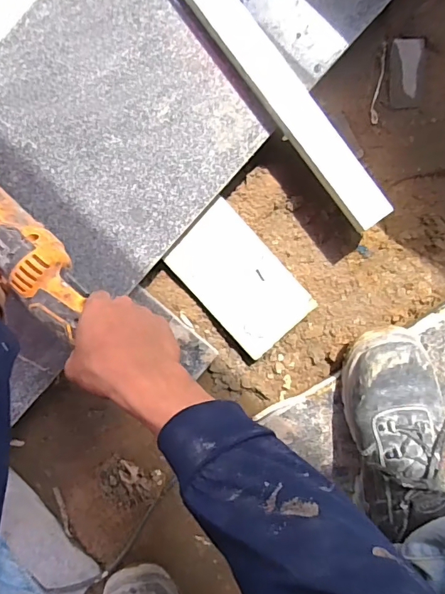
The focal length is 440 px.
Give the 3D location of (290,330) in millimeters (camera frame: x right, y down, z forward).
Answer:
(86, 43, 560)

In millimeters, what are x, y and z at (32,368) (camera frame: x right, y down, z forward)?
(-221, 83, 515)

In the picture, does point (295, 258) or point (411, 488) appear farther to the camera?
point (295, 258)

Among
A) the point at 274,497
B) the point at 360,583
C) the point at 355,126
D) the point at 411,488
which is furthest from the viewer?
the point at 355,126

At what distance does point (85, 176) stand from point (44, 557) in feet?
1.58

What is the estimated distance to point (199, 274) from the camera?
1.756 feet

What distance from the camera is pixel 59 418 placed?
0.58 metres

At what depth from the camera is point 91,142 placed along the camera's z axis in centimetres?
49.8

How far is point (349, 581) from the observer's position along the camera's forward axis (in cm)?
22.8

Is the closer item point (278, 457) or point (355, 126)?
point (278, 457)

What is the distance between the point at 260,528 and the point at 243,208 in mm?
372

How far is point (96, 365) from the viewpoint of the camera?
1.128ft

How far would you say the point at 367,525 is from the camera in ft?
0.86

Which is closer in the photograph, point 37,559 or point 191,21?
point 191,21

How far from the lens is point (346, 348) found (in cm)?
54.1

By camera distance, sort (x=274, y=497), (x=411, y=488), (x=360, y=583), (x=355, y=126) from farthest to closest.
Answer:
(x=355, y=126), (x=411, y=488), (x=274, y=497), (x=360, y=583)

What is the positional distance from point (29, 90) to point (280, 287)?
36.3cm

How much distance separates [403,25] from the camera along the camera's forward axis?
529 millimetres

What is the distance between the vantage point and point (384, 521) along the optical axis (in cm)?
45.5

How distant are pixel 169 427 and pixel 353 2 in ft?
1.60

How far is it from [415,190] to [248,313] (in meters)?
0.26

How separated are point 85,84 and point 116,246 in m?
0.18

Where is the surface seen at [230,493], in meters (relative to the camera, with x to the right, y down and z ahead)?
(0.005, 0.120, 0.272)
